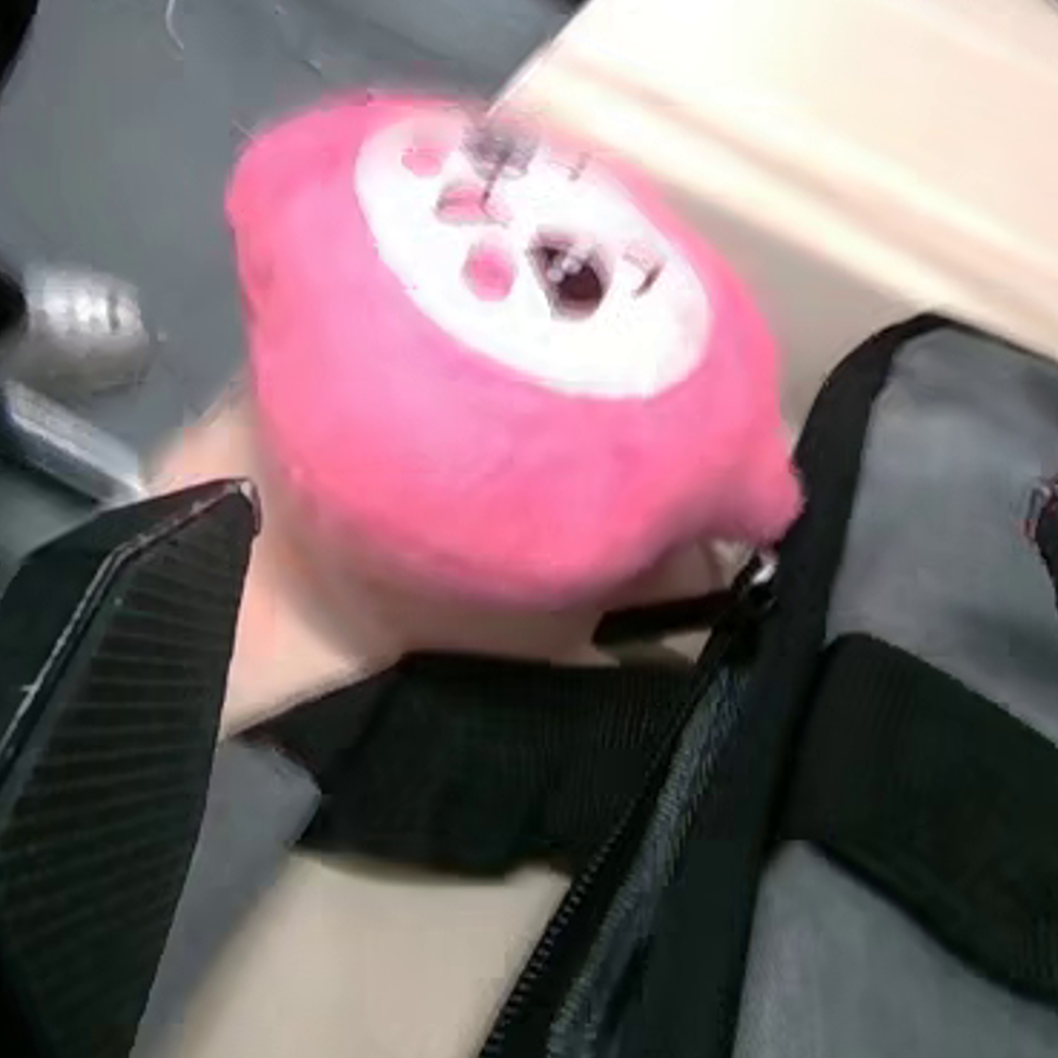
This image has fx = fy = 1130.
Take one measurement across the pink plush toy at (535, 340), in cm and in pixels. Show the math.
Physical size ≈ 9.1 cm
Opposite edges: (256, 390), (750, 302)
Apparent size = √((750 - 256)² + (390 - 302)²) = 502 px
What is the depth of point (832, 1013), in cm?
15.0
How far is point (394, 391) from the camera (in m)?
0.180
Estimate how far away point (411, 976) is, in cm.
17.2
